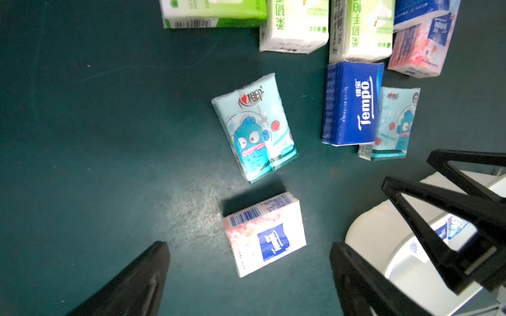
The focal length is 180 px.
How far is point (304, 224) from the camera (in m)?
0.212
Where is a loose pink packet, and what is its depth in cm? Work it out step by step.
Pixel: (264, 233)
Edges: (231, 247), (301, 219)
Span in pixels = √((301 − 231)² + (247 − 219)²) = 75 px
Physical span ≈ 7.1 cm
Depth = focal length × physical span / span in pixels = 180 × 7.1 / 75 = 17.0 cm
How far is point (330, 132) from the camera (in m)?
0.179
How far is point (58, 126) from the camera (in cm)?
12.5
